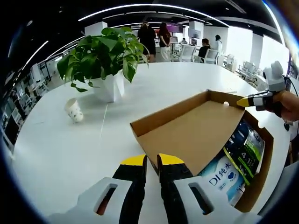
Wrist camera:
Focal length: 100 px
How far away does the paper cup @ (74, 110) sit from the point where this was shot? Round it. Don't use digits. Twenty-eight centimetres
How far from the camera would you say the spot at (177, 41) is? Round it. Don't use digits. Two hundred seventy-one centimetres
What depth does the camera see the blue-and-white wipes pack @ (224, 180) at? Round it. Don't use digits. Twelve centimetres
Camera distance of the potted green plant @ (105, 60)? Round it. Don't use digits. Twenty-five centimetres
